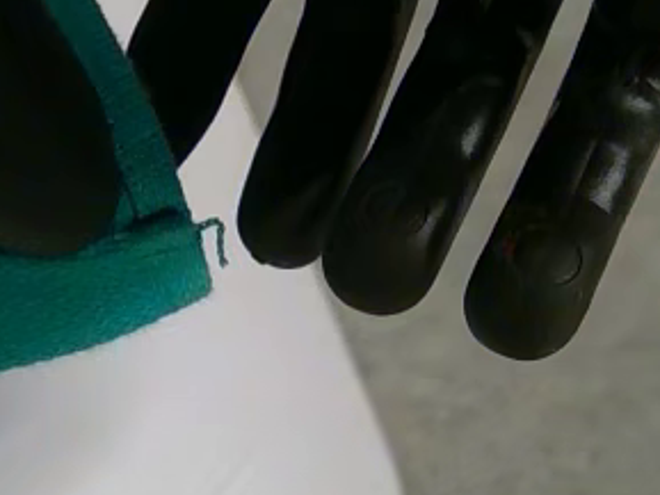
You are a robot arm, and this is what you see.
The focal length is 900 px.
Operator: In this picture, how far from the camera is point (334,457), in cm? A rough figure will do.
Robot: about 50 centimeters
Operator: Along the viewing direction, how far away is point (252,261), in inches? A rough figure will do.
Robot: about 19 inches
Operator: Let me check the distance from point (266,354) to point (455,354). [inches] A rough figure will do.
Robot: about 6 inches
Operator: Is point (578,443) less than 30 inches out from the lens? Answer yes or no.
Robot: yes
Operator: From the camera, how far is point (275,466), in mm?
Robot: about 422 millimeters
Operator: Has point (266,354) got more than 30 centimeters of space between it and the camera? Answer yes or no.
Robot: yes
